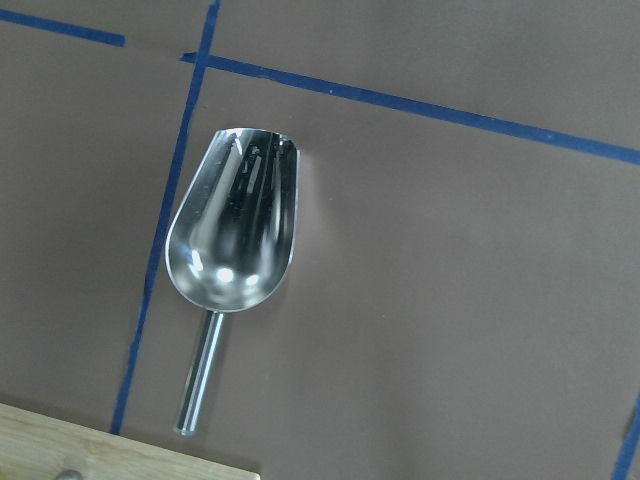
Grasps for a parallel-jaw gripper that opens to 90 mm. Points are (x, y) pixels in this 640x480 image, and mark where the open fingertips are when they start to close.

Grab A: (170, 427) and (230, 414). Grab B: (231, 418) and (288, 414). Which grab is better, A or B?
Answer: A

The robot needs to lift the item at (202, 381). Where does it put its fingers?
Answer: [[164, 421], [219, 389]]

